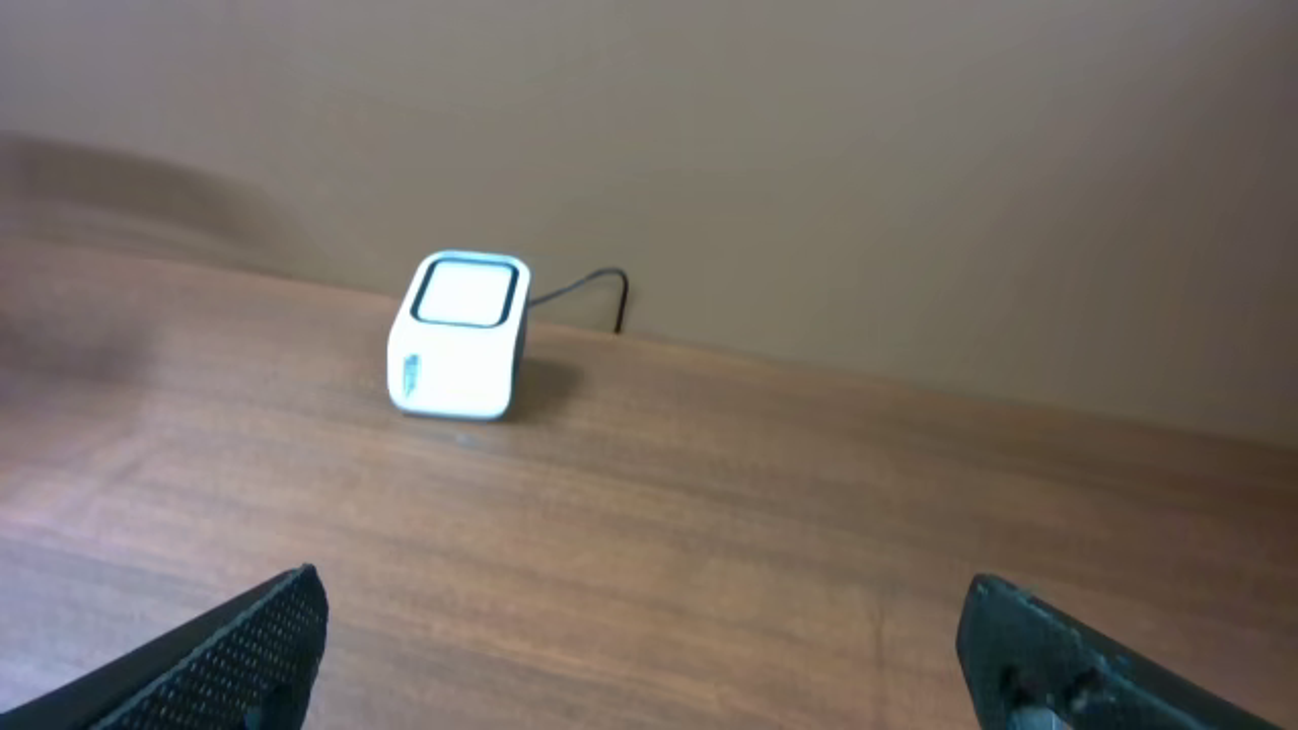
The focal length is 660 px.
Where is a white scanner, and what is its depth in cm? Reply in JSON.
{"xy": [457, 335], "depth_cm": 46.7}
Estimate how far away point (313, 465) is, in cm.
41.5
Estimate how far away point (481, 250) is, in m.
0.64
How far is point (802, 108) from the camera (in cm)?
53.0
